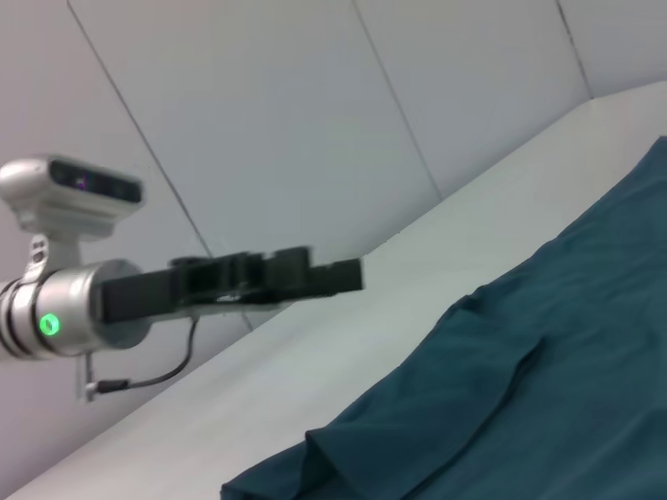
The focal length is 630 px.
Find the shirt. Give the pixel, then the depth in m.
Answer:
(501, 417), 0.424 m

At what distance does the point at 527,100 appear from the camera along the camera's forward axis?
3.716 ft

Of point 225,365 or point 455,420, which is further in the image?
point 225,365

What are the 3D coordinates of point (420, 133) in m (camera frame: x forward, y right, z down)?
(1.040, 0.133, -0.196)

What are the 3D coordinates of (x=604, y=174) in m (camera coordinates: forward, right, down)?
(0.768, 0.320, -0.095)

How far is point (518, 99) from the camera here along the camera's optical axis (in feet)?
3.685

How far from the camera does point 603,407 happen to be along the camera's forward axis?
385 millimetres

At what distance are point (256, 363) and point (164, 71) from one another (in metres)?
0.413

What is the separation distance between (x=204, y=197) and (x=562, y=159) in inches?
20.20

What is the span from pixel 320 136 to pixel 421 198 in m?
0.205

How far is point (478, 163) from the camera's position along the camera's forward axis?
3.594ft

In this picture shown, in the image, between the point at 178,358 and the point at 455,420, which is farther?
the point at 178,358

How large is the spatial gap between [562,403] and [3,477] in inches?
26.87

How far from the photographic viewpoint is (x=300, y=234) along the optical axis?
952 millimetres

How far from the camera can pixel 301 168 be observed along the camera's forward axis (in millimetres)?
949

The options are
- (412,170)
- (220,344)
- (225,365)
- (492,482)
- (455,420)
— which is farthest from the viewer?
(412,170)

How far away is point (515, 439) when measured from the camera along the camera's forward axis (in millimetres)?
397

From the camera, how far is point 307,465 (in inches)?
17.01
